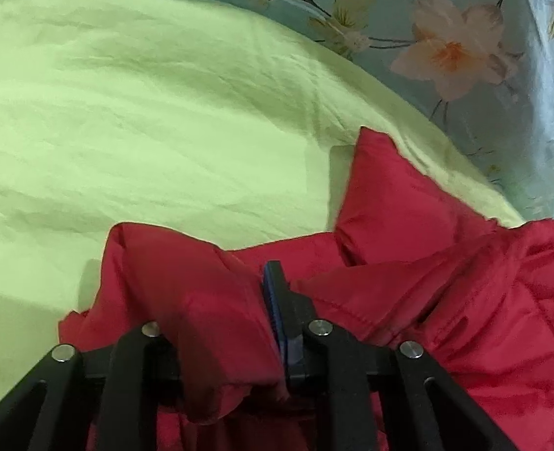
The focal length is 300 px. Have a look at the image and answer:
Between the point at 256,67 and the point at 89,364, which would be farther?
the point at 256,67

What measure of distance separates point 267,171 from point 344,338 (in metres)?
0.128

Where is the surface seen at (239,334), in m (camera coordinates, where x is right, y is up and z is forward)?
(-0.010, -0.030, 0.080)

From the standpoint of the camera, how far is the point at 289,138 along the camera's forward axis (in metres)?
0.203

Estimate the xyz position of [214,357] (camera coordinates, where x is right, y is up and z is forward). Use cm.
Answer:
(-1.5, -3.4, 7.0)

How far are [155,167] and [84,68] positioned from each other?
3.19 inches

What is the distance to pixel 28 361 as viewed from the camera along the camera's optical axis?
102 millimetres

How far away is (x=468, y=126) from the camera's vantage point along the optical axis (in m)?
0.255

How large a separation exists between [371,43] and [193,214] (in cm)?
17.8

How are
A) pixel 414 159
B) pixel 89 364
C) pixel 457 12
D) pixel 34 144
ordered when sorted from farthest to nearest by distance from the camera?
pixel 414 159 → pixel 457 12 → pixel 34 144 → pixel 89 364

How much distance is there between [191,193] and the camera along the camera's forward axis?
0.159m

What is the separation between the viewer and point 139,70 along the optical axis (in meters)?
0.153

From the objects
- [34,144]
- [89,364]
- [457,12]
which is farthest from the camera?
[457,12]

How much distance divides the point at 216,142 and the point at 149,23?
0.301 feet

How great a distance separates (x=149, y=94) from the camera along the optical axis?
157 millimetres

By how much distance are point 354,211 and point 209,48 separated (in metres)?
0.144

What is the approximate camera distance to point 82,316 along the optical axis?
0.121 m

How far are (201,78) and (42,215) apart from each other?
0.125m

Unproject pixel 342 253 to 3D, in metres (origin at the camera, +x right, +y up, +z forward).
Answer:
(0.042, -0.018, 0.190)

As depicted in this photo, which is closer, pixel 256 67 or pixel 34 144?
pixel 34 144

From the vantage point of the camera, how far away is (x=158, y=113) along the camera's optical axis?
15.8 centimetres

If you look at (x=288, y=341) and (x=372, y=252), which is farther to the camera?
(x=372, y=252)

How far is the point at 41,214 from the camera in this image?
0.120m
